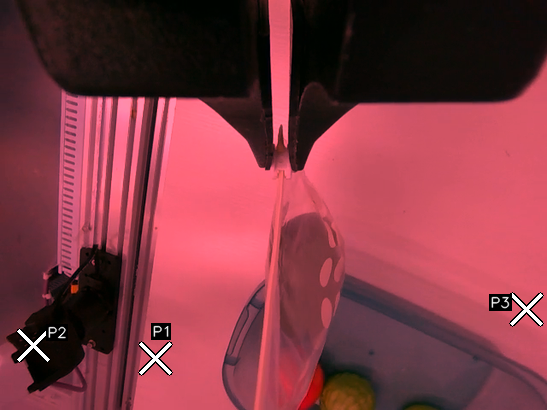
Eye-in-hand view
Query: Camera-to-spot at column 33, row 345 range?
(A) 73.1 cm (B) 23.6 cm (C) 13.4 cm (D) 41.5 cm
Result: (D) 41.5 cm
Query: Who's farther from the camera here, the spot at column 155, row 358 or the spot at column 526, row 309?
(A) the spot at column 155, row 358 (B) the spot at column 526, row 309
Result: (A) the spot at column 155, row 358
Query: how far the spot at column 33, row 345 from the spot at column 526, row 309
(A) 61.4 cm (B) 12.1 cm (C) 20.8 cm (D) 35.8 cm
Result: (A) 61.4 cm
